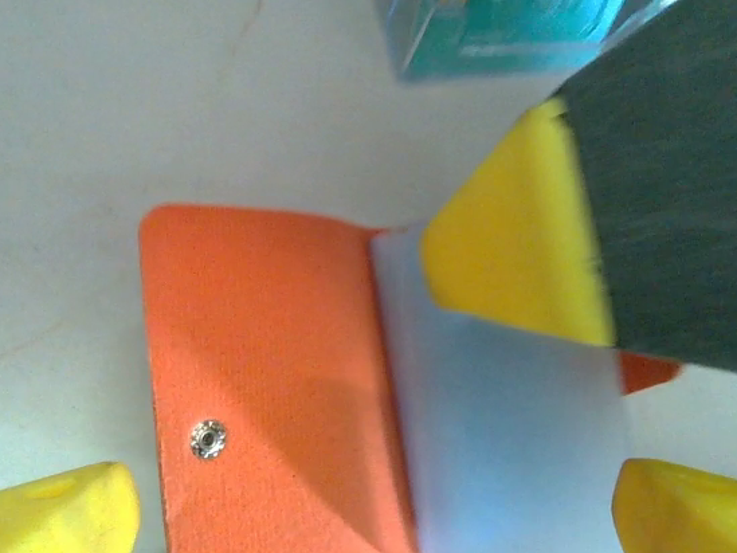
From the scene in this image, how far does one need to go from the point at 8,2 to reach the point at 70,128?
0.128 feet

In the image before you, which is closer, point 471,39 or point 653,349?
point 653,349

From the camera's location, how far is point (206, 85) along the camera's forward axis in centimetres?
16.2

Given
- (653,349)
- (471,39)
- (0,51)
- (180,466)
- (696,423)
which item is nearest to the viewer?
(653,349)

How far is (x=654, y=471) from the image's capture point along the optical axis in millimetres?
83

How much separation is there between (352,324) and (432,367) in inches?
1.02

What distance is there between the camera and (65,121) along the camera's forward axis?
14.5cm

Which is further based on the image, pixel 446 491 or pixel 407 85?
pixel 407 85

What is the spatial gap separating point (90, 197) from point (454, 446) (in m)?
0.120

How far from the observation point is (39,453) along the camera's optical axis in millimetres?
128

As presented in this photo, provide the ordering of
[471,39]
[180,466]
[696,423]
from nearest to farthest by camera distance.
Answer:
[180,466], [471,39], [696,423]

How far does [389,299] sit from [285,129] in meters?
0.064

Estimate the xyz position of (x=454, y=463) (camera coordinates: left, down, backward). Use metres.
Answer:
(-0.023, 0.050, -0.140)

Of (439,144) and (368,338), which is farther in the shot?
(439,144)

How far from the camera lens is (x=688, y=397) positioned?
0.668ft

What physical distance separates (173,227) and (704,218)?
119mm

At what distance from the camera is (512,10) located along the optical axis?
0.180m

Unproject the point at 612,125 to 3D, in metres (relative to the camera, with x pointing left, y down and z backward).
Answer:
(-0.032, -0.020, -0.070)

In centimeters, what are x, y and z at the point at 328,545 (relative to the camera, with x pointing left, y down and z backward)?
(1.0, 6.9, -13.3)

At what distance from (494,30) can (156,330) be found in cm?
14.7

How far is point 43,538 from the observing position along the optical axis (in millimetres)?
68

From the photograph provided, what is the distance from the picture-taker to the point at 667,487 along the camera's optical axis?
7.8 centimetres

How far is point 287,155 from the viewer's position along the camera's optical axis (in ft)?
0.545
